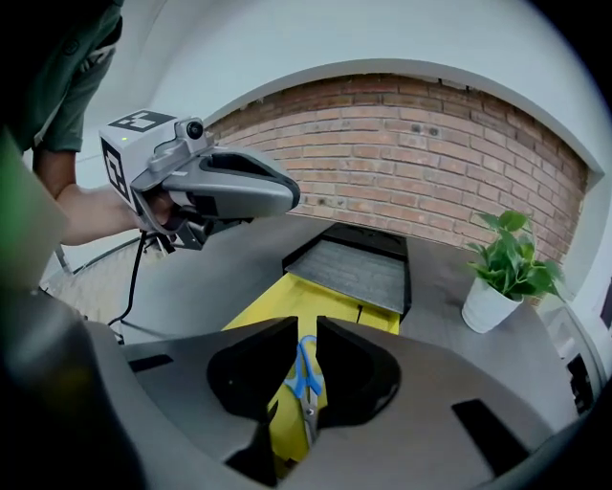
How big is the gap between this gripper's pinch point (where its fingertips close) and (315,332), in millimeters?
115

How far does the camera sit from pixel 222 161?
4.44 inches

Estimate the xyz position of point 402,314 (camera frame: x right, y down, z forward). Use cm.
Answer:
(12.0, 8.7, 15.3)

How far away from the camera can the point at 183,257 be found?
0.372m

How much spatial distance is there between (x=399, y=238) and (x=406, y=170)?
35.7cm

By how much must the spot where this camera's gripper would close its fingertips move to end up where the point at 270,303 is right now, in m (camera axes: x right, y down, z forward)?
(-0.053, 0.043, 0.116)

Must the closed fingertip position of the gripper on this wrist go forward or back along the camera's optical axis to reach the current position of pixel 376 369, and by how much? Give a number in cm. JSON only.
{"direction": "back", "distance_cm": 6.3}

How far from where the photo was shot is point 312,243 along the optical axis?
0.311m

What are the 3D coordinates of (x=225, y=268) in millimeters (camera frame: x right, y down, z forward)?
(-208, 60, 339)

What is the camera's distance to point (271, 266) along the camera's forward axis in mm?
354

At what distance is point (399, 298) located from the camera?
0.582 feet

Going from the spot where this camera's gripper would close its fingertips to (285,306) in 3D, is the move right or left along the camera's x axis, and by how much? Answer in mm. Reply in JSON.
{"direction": "left", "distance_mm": 30}

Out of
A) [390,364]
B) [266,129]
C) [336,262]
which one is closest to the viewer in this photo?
[390,364]

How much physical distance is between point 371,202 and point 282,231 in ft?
1.314

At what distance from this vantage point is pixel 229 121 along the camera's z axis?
75.0cm

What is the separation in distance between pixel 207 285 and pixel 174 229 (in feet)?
0.716

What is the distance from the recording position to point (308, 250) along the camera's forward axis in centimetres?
29.8

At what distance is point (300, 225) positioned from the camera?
0.633 m

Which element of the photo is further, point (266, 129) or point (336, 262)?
point (266, 129)

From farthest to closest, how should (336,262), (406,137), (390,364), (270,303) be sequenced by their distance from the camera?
(406,137), (336,262), (270,303), (390,364)

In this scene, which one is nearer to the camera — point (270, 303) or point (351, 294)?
point (351, 294)

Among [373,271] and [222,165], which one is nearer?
[222,165]

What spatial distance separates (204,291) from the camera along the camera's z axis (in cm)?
26.5

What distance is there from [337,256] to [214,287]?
10.54 inches

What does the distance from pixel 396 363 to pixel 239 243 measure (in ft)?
1.641

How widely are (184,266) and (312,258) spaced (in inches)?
14.28

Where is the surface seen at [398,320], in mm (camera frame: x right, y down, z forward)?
(117, 96, 156)
